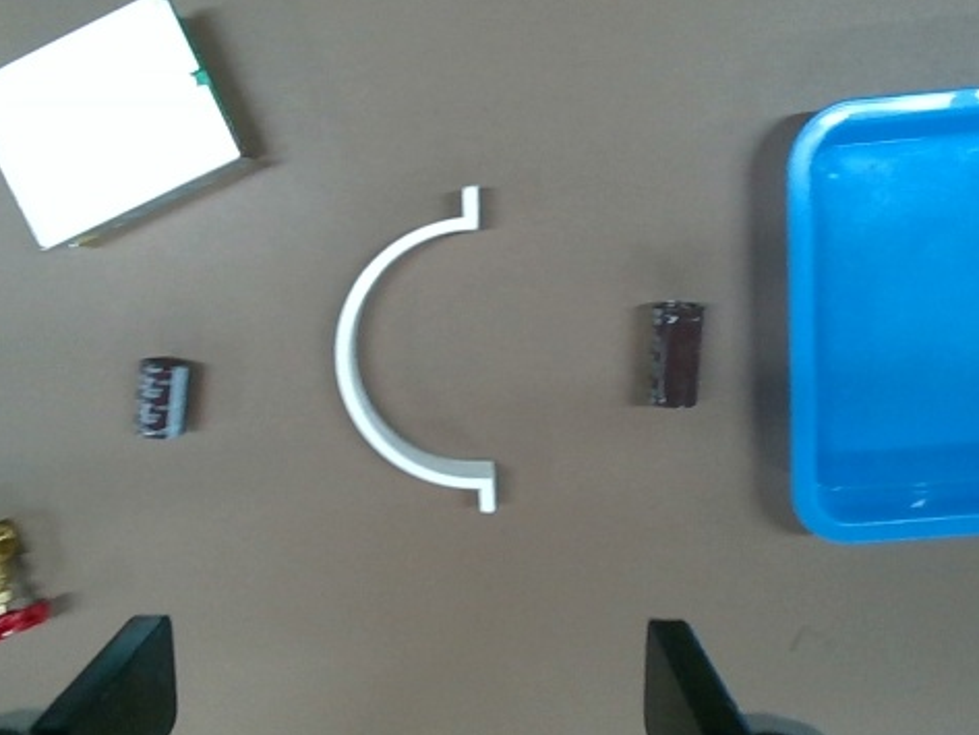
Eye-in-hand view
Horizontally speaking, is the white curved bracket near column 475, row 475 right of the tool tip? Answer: Yes.
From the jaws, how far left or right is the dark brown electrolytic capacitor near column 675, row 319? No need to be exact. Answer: 0.14 meters right, roughly.
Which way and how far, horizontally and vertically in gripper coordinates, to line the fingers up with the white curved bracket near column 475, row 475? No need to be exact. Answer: Move the gripper 0.02 meters right and 0.04 meters down.
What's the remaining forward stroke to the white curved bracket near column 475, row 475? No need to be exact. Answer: Approx. 0.34 meters.
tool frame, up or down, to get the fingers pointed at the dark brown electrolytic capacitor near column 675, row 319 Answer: Go up.
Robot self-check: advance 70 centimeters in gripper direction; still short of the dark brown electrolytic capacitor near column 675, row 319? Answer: No.
